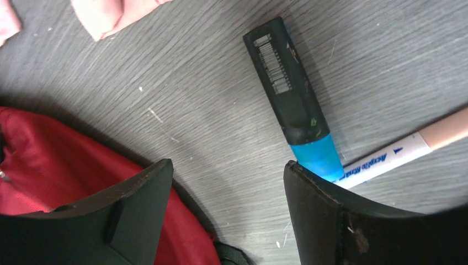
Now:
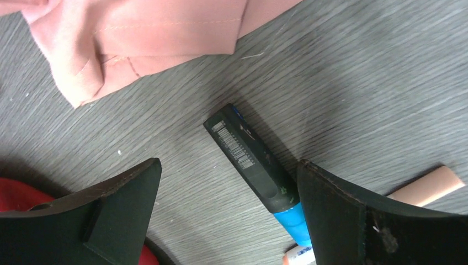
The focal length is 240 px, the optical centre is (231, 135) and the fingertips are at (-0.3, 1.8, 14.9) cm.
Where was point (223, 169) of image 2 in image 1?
[243, 104]
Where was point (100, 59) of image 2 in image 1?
out of view
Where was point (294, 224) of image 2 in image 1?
[314, 159]
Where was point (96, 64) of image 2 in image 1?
out of view
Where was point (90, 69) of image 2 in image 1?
out of view
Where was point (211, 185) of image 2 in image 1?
[230, 122]
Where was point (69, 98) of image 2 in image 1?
[90, 31]
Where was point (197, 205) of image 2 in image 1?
[215, 142]
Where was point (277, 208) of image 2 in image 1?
[301, 140]
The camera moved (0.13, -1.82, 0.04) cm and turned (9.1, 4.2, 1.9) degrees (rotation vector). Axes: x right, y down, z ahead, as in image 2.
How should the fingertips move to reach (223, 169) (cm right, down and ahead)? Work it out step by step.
Same point in image 1: (243, 104)
Lens distortion: small
Without the rotation = (243, 104) rotated by (-9.1, -4.2, -1.9) degrees = (225, 142)
Disparity in y = 142 − 169 = -27 px
Pixels from centre = 142 − 135 = 7 px
Depth = (focal length × move down − pixels from centre × move ahead) ÷ disparity = (240 × (-1.82) − 7 × 0.04) ÷ (-27) = (-436.8 − 0.28) ÷ (-27) = -437.08 ÷ (-27) = 16.2 cm
Right of the camera = (x − centre x) × depth ÷ focal length = (223 − 231) × 16.2 ÷ 240 = -0.5 cm
Down from the camera = (y − centre y) × depth ÷ focal length = (169 − 135) × 16.2 ÷ 240 = 2.3 cm
Offset = (right, down, depth) − fingertips = (-0.5, 2.3, 16.2) − (-0.3, 1.8, 14.9) = (-0.2, 0.5, 1.3) cm
Would the fingertips close on that exact spot? maybe
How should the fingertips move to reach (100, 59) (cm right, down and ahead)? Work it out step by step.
Same point in image 1: out of view, so can't triangulate
Estimated depth ≈ 15.7 cm
Right of the camera = (x − centre x) × depth ÷ focal length = (100 − 231) × 15.7 ÷ 240 = -8.6 cm
Down from the camera = (y − centre y) × depth ÷ focal length = (59 − 135) × 15.7 ÷ 240 = -5.0 cm
Offset = (right, down, depth) − fingertips = (-8.6, -5.0, 15.7) − (-0.3, 1.8, 14.9) = (-8.3, -6.8, 0.8) cm
Would the fingertips close on that exact spot? no
